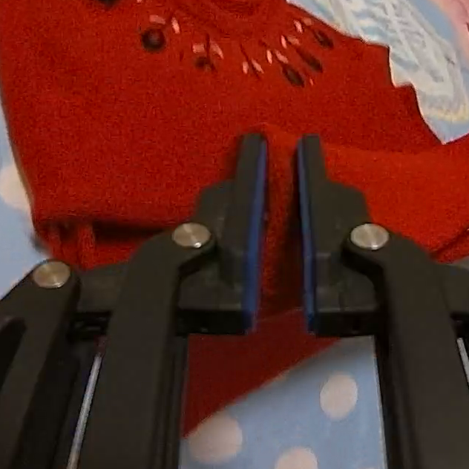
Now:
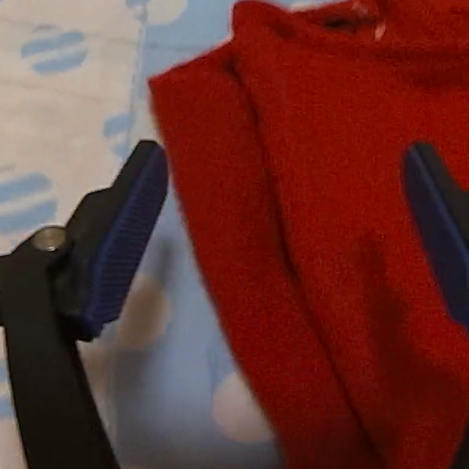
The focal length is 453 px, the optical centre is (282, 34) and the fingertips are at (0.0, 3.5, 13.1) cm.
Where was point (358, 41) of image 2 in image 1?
[124, 1]
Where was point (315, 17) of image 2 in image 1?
out of view
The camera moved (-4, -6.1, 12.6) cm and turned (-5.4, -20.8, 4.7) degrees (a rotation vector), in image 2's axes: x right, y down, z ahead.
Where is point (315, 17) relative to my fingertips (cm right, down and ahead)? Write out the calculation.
Match in image 1: out of view, so can't triangulate
Depth by eye: about 21.6 cm
Right of the camera = (x - centre x) * depth / focal length = (315 - 282) * 21.6 / 453 = 1.6 cm
Down from the camera = (y - centre y) * depth / focal length = (17 - 34) * 21.6 / 453 = -0.8 cm
Offset = (right, down, depth) - fingertips = (1.6, -0.8, 21.6) - (0.0, 3.5, 13.1) = (1.6, -4.3, 8.5) cm
Is that point where the fingertips would close? no
